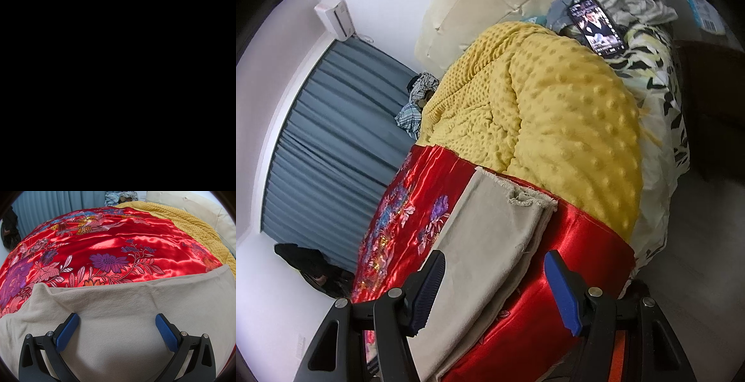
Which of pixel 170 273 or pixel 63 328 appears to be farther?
pixel 170 273

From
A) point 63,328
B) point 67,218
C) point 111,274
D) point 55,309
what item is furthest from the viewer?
point 67,218

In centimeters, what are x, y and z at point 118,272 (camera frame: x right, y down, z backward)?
(0.2, -2.3, -13.3)

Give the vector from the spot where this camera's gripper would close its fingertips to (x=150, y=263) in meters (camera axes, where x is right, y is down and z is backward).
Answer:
(0.057, -0.077, -0.013)

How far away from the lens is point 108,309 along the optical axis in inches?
3.99

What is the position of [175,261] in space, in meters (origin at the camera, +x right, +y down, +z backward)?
(0.125, -0.058, -0.157)

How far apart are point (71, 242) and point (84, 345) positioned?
0.705 ft

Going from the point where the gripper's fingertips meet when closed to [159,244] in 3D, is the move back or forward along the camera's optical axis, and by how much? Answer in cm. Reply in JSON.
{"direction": "forward", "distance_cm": 5.4}

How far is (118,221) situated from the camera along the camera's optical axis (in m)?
0.31

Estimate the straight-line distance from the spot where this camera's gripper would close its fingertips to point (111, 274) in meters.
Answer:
0.06

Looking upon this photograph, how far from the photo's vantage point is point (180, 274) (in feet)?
0.46

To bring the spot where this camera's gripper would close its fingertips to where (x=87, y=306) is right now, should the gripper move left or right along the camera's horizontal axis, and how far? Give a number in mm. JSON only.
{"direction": "left", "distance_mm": 35}

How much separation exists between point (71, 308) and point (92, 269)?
68mm

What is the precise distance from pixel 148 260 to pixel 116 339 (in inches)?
5.27

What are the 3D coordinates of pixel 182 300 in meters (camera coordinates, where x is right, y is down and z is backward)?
(0.101, 0.019, -0.112)

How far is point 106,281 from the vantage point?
0.13 meters

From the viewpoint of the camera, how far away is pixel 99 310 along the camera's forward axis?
0.10m

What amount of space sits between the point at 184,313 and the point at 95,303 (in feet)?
0.42

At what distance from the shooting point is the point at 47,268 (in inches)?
5.39

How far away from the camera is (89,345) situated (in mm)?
77

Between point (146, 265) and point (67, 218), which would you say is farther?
point (67, 218)

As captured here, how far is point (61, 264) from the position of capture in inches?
5.55

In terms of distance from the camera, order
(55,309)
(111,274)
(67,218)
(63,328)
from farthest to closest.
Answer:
(67,218) > (111,274) > (55,309) > (63,328)

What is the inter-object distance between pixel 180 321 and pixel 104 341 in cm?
10.3

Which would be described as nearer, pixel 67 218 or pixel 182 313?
pixel 182 313

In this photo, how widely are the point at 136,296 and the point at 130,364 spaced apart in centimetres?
7.8

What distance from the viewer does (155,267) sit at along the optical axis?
0.14 metres
